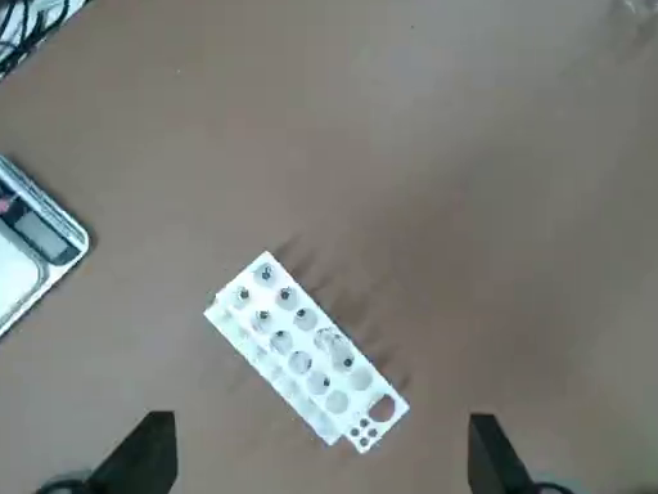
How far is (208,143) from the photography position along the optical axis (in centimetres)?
60.6

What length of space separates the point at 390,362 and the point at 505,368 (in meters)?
0.154

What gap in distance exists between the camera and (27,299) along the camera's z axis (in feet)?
1.809

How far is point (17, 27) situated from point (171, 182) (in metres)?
0.241

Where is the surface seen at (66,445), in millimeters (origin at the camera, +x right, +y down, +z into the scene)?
(-294, 223, 563)

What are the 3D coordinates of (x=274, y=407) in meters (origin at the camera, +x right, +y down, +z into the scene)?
(-0.065, 0.191, 0.591)

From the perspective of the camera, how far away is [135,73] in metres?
0.602

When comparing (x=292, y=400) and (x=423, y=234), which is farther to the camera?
(x=423, y=234)

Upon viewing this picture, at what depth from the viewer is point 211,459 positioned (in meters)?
0.579

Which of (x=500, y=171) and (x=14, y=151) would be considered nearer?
(x=14, y=151)

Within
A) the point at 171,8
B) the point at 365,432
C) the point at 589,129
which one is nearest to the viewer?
the point at 365,432

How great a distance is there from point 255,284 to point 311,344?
0.271 ft

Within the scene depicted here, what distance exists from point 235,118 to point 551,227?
430 mm

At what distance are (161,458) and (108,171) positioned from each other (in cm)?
52.4

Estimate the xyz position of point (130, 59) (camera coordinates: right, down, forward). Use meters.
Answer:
(-0.234, -0.221, 0.602)

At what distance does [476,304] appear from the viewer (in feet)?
2.067

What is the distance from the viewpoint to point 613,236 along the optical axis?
659mm

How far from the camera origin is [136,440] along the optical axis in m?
0.122

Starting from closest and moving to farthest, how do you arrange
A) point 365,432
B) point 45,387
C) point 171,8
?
point 365,432
point 45,387
point 171,8

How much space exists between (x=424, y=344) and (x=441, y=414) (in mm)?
91

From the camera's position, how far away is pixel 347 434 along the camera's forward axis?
49.8cm

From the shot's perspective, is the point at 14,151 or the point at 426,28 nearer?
the point at 14,151

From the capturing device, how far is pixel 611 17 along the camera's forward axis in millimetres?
683
